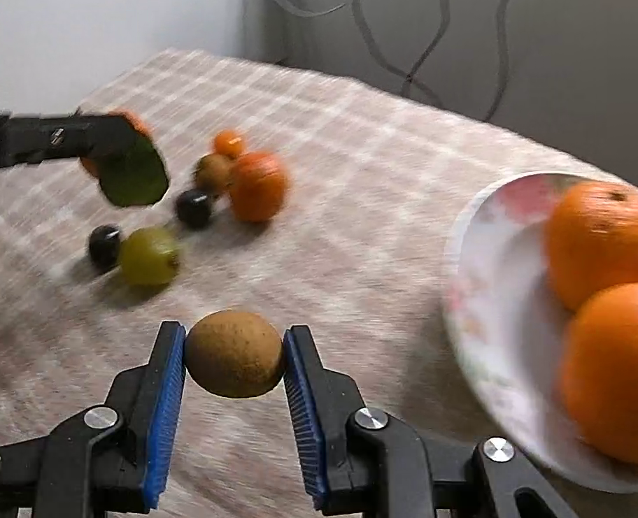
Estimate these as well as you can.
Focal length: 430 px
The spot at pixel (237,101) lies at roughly 351 millimetres from the camera.
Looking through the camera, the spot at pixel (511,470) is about 69 millimetres away.
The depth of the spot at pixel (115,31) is 403 millimetres.
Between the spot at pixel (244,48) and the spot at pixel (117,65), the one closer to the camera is the spot at pixel (117,65).
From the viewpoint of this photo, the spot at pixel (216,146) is 284 millimetres away.
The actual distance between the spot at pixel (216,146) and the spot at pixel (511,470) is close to 268 millimetres.
